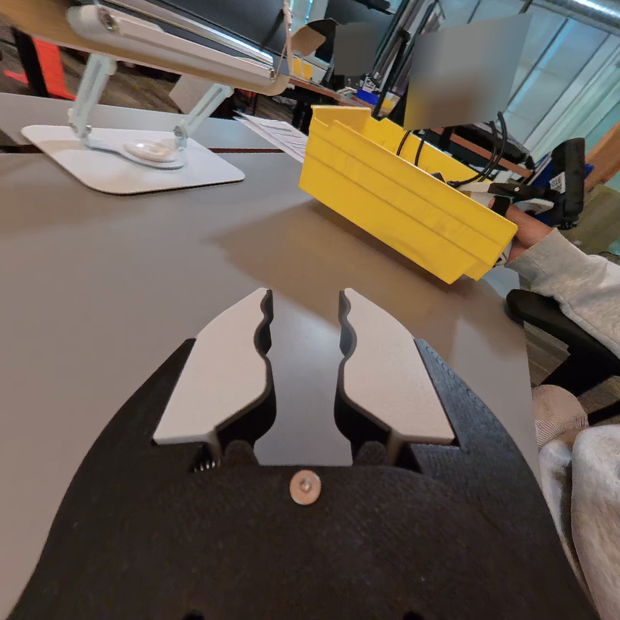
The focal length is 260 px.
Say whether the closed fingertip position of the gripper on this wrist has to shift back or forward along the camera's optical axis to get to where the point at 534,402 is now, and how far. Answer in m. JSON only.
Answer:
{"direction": "forward", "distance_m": 0.218}

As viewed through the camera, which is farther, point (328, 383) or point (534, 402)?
point (534, 402)

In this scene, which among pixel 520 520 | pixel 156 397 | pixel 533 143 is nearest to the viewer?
pixel 520 520

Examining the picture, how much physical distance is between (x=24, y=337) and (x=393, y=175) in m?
0.36

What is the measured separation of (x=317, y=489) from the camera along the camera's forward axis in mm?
51

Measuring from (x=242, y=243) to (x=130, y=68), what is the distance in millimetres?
4887

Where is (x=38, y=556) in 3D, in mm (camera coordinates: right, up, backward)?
(-109, -99, -104)

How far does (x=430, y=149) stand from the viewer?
0.45 metres

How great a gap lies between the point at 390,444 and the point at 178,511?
0.05 metres

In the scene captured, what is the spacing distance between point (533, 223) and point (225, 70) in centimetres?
47.2

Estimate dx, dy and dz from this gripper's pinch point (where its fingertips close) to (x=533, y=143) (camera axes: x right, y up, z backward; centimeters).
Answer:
(416.1, 308.2, -468.7)

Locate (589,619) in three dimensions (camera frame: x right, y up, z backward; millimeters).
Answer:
(42, -46, -39)

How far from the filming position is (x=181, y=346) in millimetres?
90

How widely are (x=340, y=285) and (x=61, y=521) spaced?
28.3cm

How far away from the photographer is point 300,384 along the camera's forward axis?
0.654 feet

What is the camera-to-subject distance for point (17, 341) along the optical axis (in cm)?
15.4

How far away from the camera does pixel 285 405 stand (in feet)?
0.60

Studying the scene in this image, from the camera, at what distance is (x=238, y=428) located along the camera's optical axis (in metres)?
0.07

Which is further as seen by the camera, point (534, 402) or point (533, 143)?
point (533, 143)

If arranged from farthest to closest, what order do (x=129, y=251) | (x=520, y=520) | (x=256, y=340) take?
(x=129, y=251)
(x=256, y=340)
(x=520, y=520)

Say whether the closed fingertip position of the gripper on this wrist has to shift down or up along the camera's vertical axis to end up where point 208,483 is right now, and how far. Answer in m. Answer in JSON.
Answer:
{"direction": "down", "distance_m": 0.043}

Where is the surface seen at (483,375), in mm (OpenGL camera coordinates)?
(188, -71, -282)

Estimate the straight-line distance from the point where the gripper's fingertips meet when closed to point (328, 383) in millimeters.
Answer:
95

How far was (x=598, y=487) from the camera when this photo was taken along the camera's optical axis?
0.22m

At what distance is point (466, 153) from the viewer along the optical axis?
4.921ft

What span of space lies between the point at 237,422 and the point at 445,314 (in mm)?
345

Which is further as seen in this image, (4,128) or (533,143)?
(533,143)
